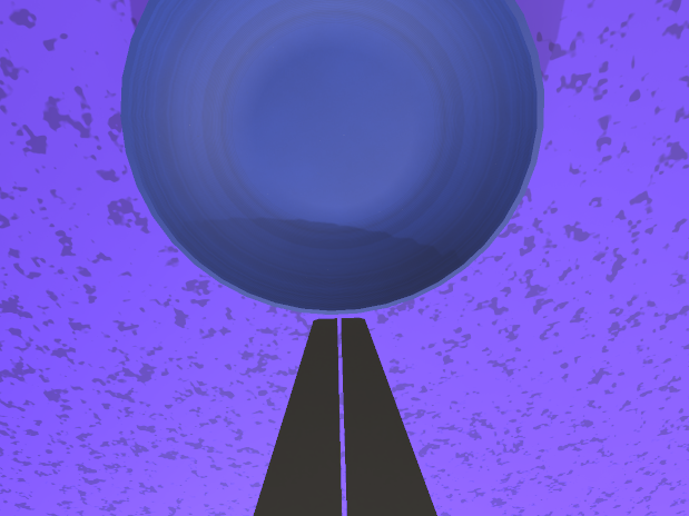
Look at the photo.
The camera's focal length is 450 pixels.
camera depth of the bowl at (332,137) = 9.2 inches
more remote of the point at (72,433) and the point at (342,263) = the point at (72,433)
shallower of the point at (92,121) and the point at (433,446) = the point at (92,121)
